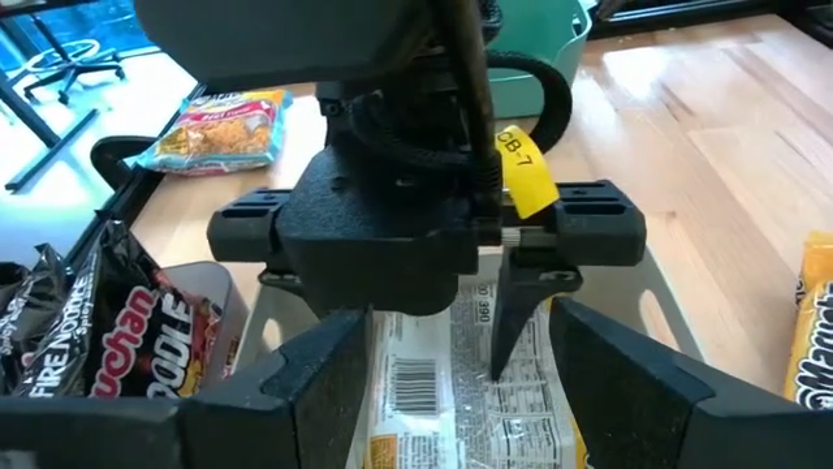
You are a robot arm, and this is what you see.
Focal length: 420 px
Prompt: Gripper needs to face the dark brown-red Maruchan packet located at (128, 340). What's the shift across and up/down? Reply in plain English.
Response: To line the gripper up with the dark brown-red Maruchan packet located at (128, 340), it should move 13.7 cm to the left and 4.8 cm down.

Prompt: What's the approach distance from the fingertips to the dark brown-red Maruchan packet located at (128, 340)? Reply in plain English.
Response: Looking down the gripper's axis, the fingertips are behind the dark brown-red Maruchan packet located at (128, 340) by 5.8 cm.

